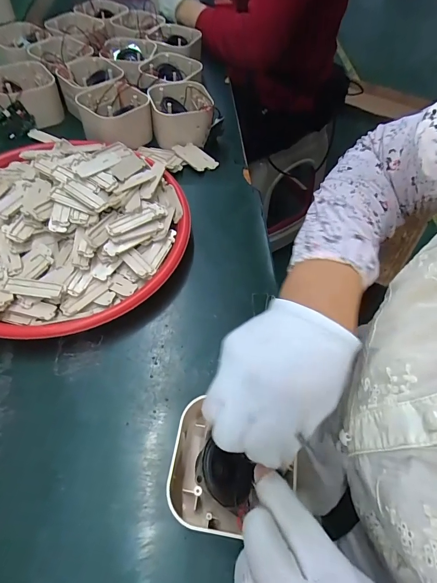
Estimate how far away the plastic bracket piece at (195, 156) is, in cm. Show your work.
Endpoints: (178, 144), (212, 170)
Real size: about 6.3 cm
Size in the image = sqrt((212 - 178)^2 + (170 - 144)^2) = 43 px
Focal length: about 340 px
Depth = focal length * real size / size in the image = 340 * 6.3 / 43 = 49.8 cm
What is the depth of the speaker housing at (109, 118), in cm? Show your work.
Endpoints: (78, 111), (151, 111)
Real size: about 10.8 cm
Size in the image = 151 - 78 = 73 px
Depth = focal length * real size / size in the image = 340 * 10.8 / 73 = 50.3 cm
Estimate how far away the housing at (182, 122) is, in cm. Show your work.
Endpoints: (170, 82), (170, 149)
Real size: about 10.3 cm
Size in the image = 149 - 82 = 67 px
Depth = focal length * real size / size in the image = 340 * 10.3 / 67 = 52.3 cm
